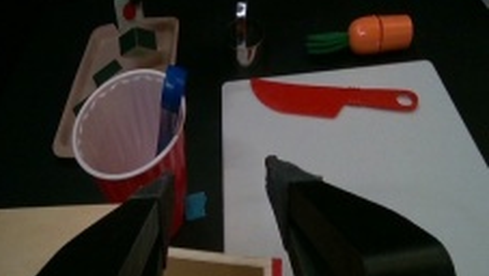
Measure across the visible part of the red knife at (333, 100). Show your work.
True size ≈ 18.2 cm
Opposite edges: (256, 95), (417, 107)
Size in pixels = √((417 − 256)² + (107 − 95)²) = 161 px
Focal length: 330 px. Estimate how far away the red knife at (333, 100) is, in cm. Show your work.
Distance from the camera = focal length × true size ÷ size in pixels = 330 × 18.2 ÷ 161 = 37.3 cm
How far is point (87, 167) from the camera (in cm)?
25.5
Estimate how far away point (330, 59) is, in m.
0.435
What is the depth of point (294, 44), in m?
0.465
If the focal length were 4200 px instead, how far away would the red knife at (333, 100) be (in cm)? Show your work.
Distance from the camera = focal length × true size ÷ size in pixels = 4200 × 18.2 ÷ 161 = 474.8 cm
